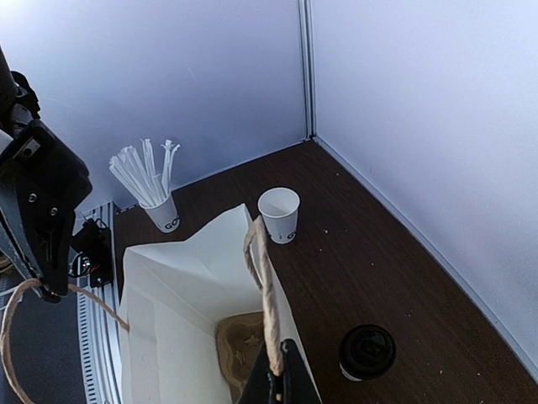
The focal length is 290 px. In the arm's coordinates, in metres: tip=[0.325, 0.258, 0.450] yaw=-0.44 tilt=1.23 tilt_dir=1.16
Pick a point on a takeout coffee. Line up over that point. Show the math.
Takeout coffee: at (367, 350)
Where the gripper would land: below the picture
Gap right in the picture: about 0.108 m
Gap up in the picture: about 0.084 m
Picture right, in the arm's axes = (cos(yaw), sin(yaw)) = (cos(-0.44), sin(-0.44)) = (0.905, -0.426)
Picture up, in the arm's axes = (-sin(yaw), cos(yaw)) = (0.426, 0.905)
Move = gap right * picture right + gap up * picture up = 0.108 * (0.905, -0.426) + 0.084 * (0.426, 0.905) = (0.134, 0.030) m
Goal = tip + move = (0.325, 0.258) + (0.134, 0.030) = (0.459, 0.288) m
Distance to move = sqrt(0.134^2 + 0.030^2) = 0.137 m
Lined up already (within 0.02 m)? 0.137 >= 0.02, so no
